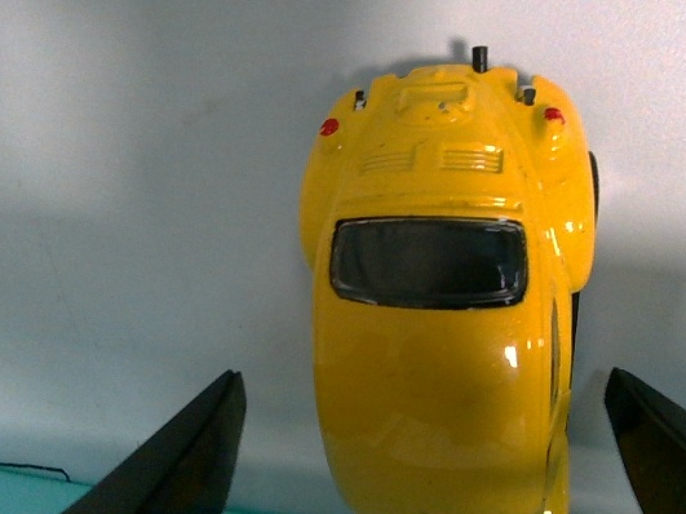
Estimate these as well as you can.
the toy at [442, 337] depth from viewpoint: 66 millimeters
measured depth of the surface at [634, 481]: 86 millimeters
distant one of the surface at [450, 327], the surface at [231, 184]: the surface at [231, 184]
